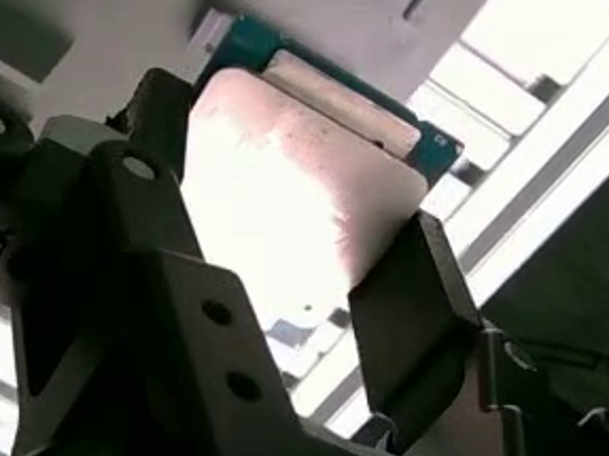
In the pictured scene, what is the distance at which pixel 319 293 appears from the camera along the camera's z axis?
0.16 metres

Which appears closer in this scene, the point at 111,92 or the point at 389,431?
the point at 389,431

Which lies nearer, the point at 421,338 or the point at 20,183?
the point at 20,183

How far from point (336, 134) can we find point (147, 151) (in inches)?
1.50

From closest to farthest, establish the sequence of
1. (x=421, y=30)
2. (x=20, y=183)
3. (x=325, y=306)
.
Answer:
(x=20, y=183)
(x=325, y=306)
(x=421, y=30)

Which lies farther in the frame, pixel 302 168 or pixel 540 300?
pixel 540 300

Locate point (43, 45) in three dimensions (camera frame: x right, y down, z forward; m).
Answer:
(-0.087, -0.061, 0.273)

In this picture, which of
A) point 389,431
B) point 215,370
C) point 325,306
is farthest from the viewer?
point 325,306

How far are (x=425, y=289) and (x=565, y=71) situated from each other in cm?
18.1

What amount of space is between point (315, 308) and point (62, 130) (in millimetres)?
64

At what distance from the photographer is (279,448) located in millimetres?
76

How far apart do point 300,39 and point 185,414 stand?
22.3 centimetres

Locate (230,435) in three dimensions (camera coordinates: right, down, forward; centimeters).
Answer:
(-0.7, 1.8, 7.3)

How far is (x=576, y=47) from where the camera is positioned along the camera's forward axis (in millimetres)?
293

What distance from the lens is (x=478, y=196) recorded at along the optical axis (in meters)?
0.32

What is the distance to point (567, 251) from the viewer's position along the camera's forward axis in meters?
1.28

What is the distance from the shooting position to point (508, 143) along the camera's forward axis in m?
0.31

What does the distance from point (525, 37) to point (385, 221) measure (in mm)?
163

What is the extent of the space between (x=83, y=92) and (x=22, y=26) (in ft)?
0.10

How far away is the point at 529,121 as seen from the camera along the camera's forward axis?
306 mm

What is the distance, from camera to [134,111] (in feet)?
0.44

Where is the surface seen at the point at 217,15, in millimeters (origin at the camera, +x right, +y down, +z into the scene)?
(-28, -68, 269)

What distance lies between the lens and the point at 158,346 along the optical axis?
82mm
